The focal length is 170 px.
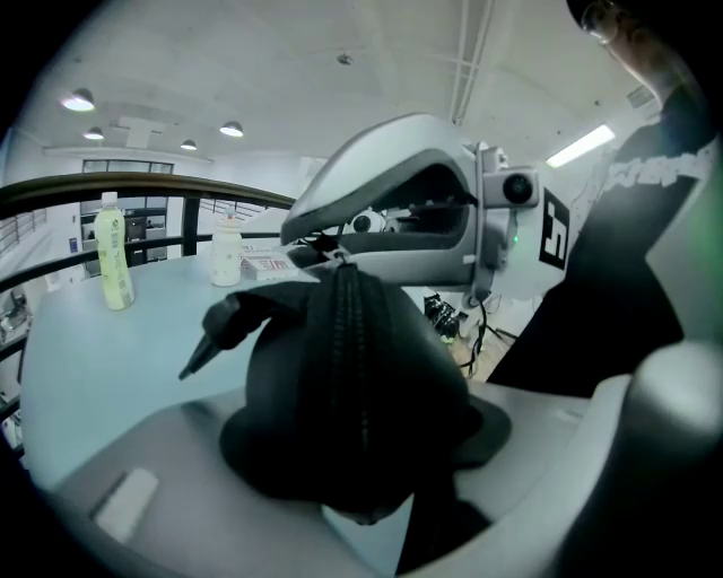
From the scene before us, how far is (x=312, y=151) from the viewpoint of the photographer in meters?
3.099

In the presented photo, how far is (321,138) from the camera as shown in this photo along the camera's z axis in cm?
291.2

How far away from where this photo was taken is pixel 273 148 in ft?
10.867

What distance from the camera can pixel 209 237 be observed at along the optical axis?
22.99 inches

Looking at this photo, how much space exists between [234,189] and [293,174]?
13.488ft

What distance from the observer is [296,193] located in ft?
12.467

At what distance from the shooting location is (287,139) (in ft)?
10.154

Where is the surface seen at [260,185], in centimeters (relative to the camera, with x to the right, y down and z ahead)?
(-292.1, -285.9, 386.0)

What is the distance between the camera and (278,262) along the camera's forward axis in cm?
55.5

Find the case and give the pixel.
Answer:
(340, 385)

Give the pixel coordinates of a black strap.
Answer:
(220, 329)

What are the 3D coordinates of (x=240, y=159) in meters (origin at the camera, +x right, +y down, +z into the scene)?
(-3.820, -3.926, 3.730)

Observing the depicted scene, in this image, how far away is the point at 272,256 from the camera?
23.01 inches
